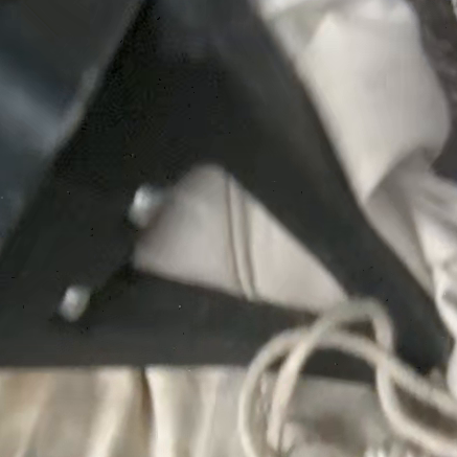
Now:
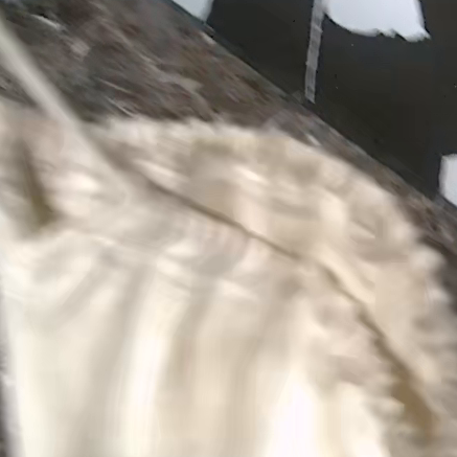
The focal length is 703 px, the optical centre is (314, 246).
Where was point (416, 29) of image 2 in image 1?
out of view
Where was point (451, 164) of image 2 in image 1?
out of view
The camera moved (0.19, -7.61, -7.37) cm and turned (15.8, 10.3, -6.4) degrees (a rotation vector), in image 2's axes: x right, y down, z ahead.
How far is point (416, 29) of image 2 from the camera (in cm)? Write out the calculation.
Same point in image 1: out of view, so can't triangulate
Depth ≈ 58.1 cm
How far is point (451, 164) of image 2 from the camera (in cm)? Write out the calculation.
Same point in image 1: out of view, so can't triangulate
Depth ≈ 61.9 cm
